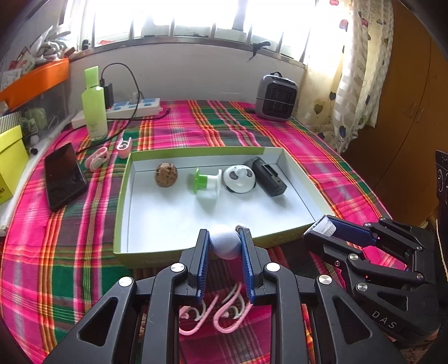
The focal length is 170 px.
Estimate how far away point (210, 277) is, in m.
0.148
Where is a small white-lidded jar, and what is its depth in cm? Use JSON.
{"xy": [326, 226], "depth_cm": 12.5}
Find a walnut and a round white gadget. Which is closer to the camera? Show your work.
Walnut: pixel (166, 175), depth ≈ 20.1 cm
Round white gadget: pixel (239, 179), depth ≈ 22.4 cm
Comparison: 20.1 < 22.4
Closer: walnut
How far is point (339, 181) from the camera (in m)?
0.293
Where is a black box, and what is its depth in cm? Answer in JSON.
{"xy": [269, 176], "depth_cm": 23.3}
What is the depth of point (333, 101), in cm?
58.5
